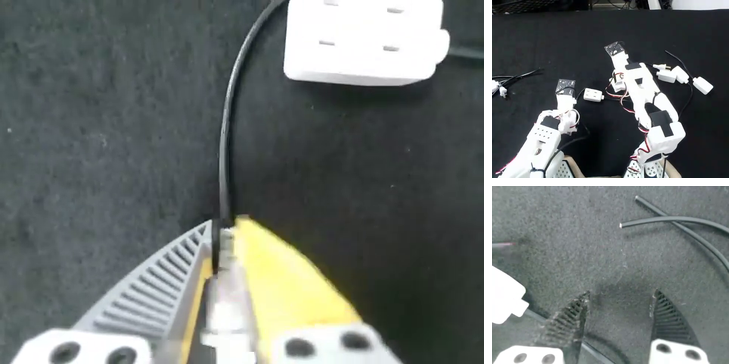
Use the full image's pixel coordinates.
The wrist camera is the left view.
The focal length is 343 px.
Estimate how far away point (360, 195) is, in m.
0.141
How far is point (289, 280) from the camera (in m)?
0.099
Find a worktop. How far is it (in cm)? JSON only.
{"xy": [91, 114], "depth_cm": 13.3}
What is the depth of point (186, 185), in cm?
13.6
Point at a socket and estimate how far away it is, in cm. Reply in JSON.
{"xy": [363, 42], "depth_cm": 12.1}
